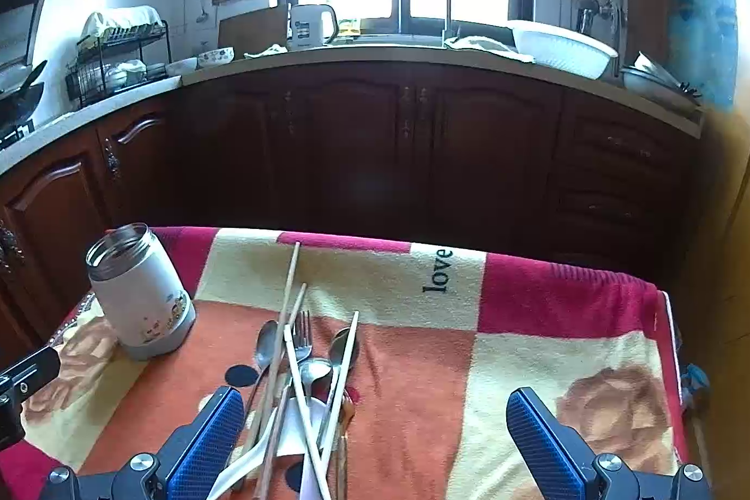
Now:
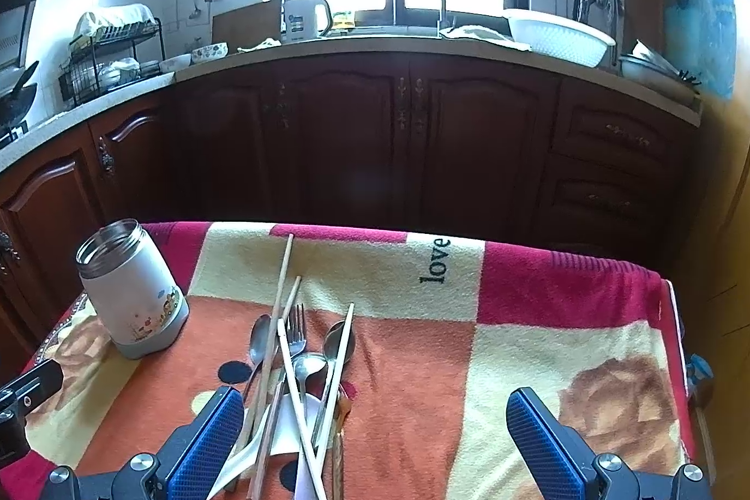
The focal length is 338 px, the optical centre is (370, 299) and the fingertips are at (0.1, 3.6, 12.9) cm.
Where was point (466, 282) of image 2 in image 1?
[467, 292]
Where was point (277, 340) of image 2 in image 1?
[284, 345]
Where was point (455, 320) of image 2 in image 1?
[456, 329]
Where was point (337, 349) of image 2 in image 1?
[341, 355]
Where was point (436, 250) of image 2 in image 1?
[439, 260]
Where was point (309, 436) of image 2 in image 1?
[314, 438]
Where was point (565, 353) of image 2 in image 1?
[563, 361]
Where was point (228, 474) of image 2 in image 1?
[235, 475]
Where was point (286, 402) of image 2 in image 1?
[292, 405]
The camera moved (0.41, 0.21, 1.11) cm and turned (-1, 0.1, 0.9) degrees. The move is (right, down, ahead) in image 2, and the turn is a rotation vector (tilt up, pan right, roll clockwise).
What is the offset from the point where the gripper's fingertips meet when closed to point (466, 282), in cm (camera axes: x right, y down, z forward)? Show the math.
Match in image 1: (467, 292)
Lens distortion: small
Without the rotation = (467, 292) rotated by (1, -0.1, -0.9) degrees = (466, 285)
Shift in y = 285 - 282 = 3 px, too small to triangulate
Estimated depth: about 34.1 cm
Right of the camera: about 10.0 cm
Down from the camera: about -1.8 cm
From the fingertips = (right, down, depth) - fingertips = (10.0, -1.8, 34.1) - (0.1, 3.6, 12.9) = (9.9, -5.4, 21.2) cm
Is that point where the fingertips would close? no
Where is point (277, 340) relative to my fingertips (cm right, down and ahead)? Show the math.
Match in image 1: (284, 345)
Lens distortion: small
Without the rotation = (284, 345) rotated by (1, -0.1, -0.9) degrees = (284, 340)
Shift in x = 284 - 277 = 7 px, too small to triangulate
Estimated depth: about 31.8 cm
Right of the camera: about -9.0 cm
Down from the camera: about 4.0 cm
From the fingertips = (right, down, depth) - fingertips = (-9.0, 4.0, 31.8) - (0.1, 3.6, 12.9) = (-9.1, 0.4, 18.9) cm
Is that point where the fingertips would close? no
